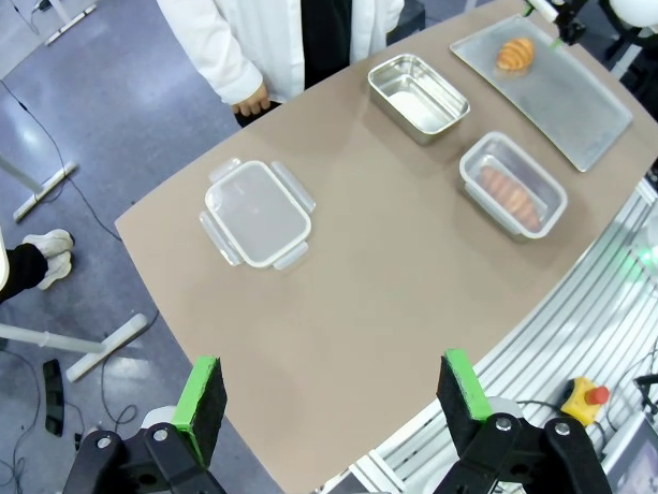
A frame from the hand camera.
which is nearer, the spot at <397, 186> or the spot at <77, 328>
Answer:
The spot at <397, 186>.
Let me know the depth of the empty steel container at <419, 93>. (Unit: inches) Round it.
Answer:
Approximately 29 inches.
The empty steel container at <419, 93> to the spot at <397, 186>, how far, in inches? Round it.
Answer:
Approximately 9 inches.
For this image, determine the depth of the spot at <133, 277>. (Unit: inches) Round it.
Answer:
Approximately 61 inches.
